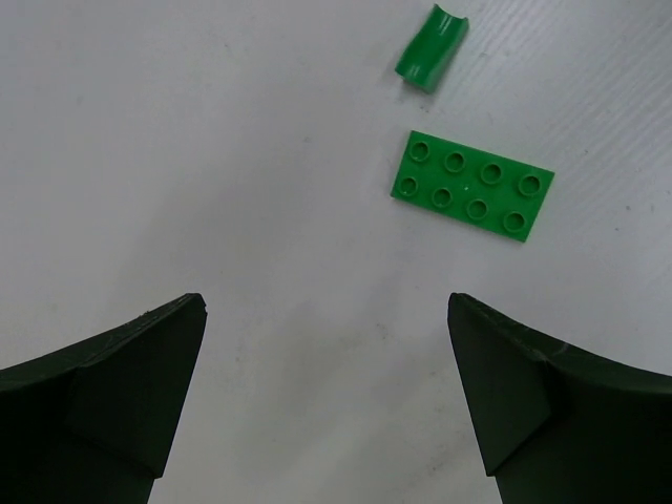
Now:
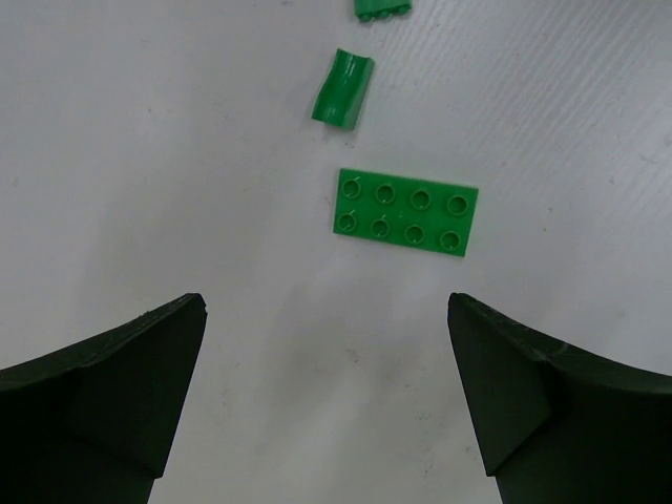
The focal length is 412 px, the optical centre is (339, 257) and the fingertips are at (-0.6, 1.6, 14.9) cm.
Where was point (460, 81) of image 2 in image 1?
[557, 57]
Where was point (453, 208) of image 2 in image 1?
[524, 187]
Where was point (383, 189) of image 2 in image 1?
[453, 157]
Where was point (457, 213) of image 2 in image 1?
[528, 194]
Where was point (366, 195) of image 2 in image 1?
[434, 161]
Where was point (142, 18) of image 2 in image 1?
out of view
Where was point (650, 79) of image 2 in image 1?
out of view
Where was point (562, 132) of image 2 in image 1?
[657, 127]
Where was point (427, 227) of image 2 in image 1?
[493, 204]
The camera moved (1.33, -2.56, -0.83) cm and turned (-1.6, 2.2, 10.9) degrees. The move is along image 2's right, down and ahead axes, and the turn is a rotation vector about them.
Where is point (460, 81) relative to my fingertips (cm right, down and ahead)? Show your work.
In image 1: (557, 57)
Lens distortion: small
Corrected for the turn = (557, 57) rotated by (1.6, -2.2, -10.9) degrees = (498, 10)
Parallax in y = 10 - 81 = -71 px
Pixels from centre = 10 - 257 = -247 px
Depth = (focal length * move down - pixels from centre * move ahead) / parallax = (412 * (-2.56) - (-247) * (-0.83)) / (-71) = (-1054.72 - 205.01) / (-71) = -1259.73 / (-71) = 17.7 cm
Right of the camera ~ 5.3 cm
Down from the camera ~ -7.7 cm
Offset = (right, down, depth) - fingertips = (5.3, -7.7, 17.7) - (-0.6, 1.6, 14.9) = (5.9, -9.3, 2.8) cm
Between the fingers? no
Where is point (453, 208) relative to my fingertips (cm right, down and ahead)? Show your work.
In image 1: (524, 187)
Lens distortion: small
Corrected for the turn = (524, 187) rotated by (1.6, -2.2, -10.9) degrees = (489, 144)
Parallax in y = 144 - 208 = -64 px
Pixels from centre = 144 - 257 = -113 px
Depth = (focal length * move down - pixels from centre * move ahead) / parallax = (412 * (-2.56) - (-113) * (-0.83)) / (-64) = (-1054.72 - 93.79) / (-64) = -1148.51 / (-64) = 17.9 cm
Right of the camera = (x - centre x) * depth / focal length = (453 - 339) * 17.9 / 412 = 5.0 cm
Down from the camera = (y - centre y) * depth / focal length = (208 - 257) * 17.9 / 412 = -2.1 cm
Offset = (right, down, depth) - fingertips = (5.0, -2.1, 17.9) - (-0.6, 1.6, 14.9) = (5.6, -3.7, 3.0) cm
Between the fingers? no
